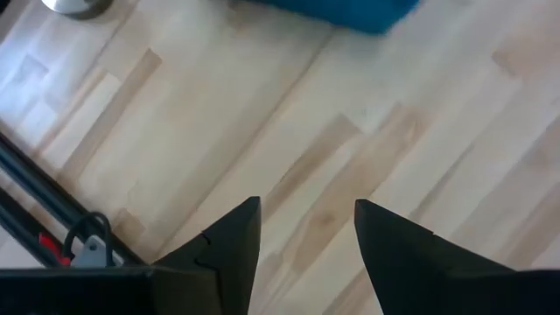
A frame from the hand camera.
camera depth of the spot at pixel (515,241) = 11.5 inches
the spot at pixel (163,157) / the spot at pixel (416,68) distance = 11.8 inches
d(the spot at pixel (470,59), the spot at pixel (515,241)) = 7.8 inches
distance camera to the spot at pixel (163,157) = 13.1 inches
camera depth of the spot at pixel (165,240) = 13.1 inches
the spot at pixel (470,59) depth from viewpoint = 11.7 inches
